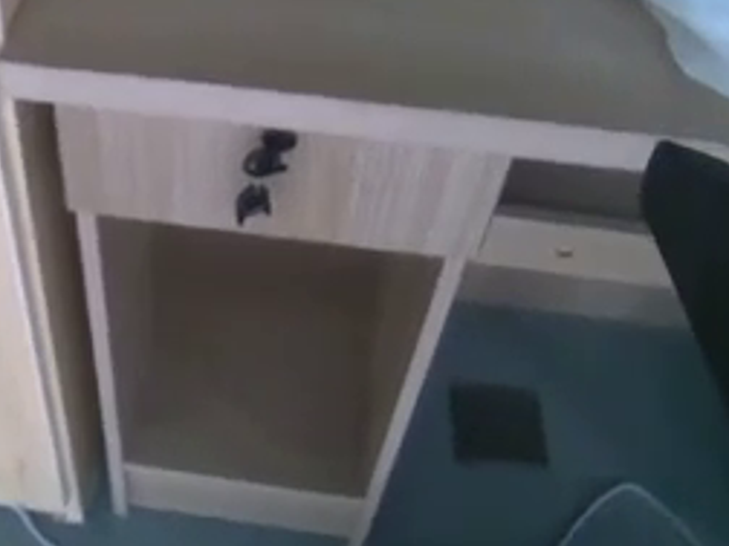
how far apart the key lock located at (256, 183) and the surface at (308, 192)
approx. 1.5 inches
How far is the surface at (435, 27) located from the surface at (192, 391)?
approx. 19.9 inches
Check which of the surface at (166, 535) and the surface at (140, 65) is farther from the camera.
the surface at (166, 535)
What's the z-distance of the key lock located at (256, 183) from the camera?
approx. 21.7 inches
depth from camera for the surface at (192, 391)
approx. 36.9 inches
